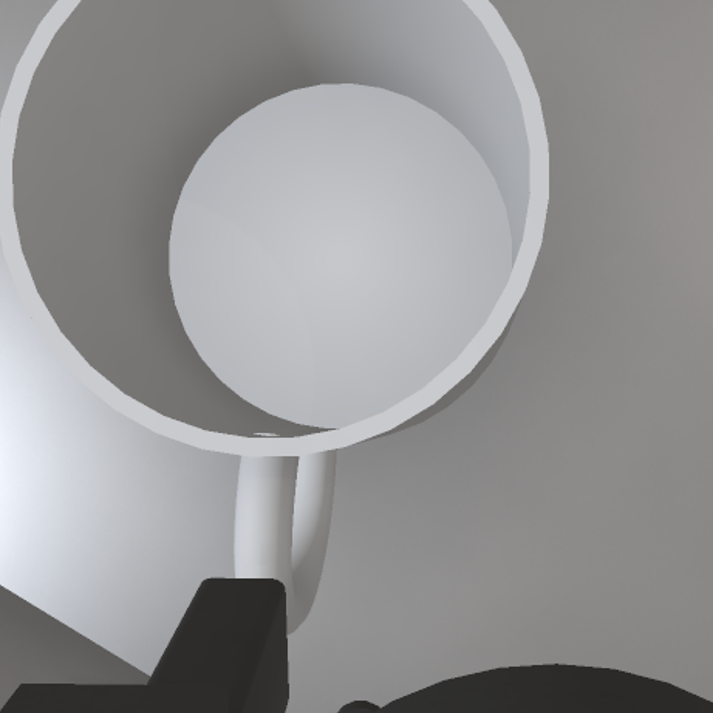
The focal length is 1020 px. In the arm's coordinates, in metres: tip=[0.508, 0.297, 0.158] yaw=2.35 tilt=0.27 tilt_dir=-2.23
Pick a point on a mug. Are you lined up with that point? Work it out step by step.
Mug: at (272, 228)
Going straight down, the gripper lands at: (495, 548)
Gap right in the picture ~ -0.054 m
Gap up in the picture ~ 0.076 m
Picture right, in the arm's axes = (cos(yaw), sin(yaw)) = (cos(2.35), sin(2.35)) = (-0.703, 0.711)
Picture up, in the arm's axes = (-sin(yaw), cos(yaw)) = (-0.711, -0.703)
Move = gap right * picture right + gap up * picture up = -0.054 * (-0.703, 0.711) + 0.076 * (-0.711, -0.703) = (-0.016, -0.092) m
Goal = tip + move = (0.508, 0.297) + (-0.016, -0.092) = (0.492, 0.205) m
Distance to move = sqrt((-0.016)**2 + (-0.092)**2) = 0.093 m
Lined up (within 0.02 m)? 0.093 >= 0.02, so no
